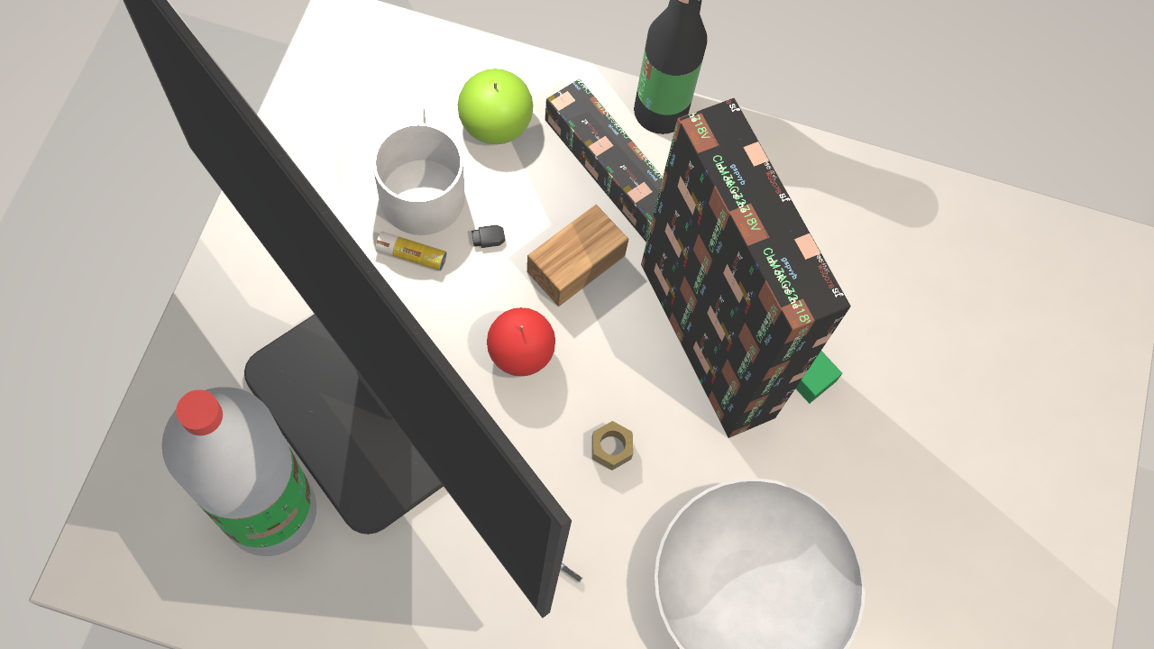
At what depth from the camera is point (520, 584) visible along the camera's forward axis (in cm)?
104.8

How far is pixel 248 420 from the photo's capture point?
960 mm

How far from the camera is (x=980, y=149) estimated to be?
2.199 meters

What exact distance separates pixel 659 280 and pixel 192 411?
20.55 inches

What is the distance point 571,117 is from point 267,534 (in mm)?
528

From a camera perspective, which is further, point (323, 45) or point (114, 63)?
point (114, 63)

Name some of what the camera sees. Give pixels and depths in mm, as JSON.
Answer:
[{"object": "nut", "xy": [618, 434], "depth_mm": 1233}, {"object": "bottle", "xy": [240, 470], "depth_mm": 960}]

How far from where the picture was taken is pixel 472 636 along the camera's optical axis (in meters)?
1.167

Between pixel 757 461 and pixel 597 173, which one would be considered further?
pixel 597 173

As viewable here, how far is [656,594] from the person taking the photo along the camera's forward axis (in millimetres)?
1137

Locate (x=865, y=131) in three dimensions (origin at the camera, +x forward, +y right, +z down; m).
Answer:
(2.199, 0.501, -0.336)

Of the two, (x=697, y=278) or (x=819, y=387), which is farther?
(x=819, y=387)

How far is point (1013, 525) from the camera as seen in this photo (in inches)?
48.66

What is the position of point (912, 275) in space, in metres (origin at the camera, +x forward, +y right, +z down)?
(1.330, 0.353, -0.052)

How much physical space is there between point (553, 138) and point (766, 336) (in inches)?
16.94

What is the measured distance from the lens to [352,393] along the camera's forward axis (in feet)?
4.057

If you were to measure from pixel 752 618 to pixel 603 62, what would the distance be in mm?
1276

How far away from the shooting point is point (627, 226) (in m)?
1.332
